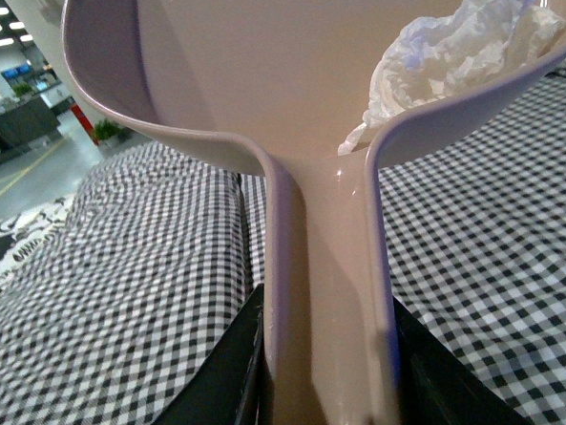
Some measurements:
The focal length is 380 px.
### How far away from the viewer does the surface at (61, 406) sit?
0.062 m

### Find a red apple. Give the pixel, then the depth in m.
no red apple in this image

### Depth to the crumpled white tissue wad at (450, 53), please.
0.140 m

